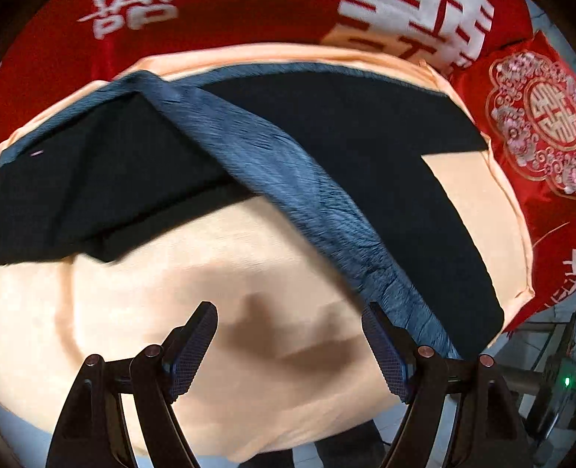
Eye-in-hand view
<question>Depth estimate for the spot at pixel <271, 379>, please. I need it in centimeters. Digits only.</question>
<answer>13.6</answer>
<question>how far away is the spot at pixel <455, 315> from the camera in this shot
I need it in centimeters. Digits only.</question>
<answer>17.0</answer>
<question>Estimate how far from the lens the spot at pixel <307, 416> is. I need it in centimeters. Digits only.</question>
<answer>13.3</answer>
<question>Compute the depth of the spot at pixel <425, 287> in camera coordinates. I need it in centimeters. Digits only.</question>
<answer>17.2</answer>
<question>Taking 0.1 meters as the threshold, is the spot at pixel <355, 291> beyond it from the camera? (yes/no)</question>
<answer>Yes.</answer>
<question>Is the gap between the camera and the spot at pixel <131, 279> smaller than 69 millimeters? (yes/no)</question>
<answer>No.</answer>
